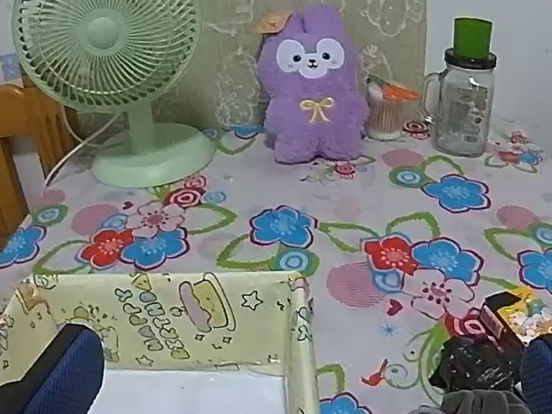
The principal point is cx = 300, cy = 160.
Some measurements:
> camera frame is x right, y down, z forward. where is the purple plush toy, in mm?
[3, -164, 659]
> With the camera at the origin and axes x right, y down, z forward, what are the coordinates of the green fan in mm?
[-210, -178, 473]
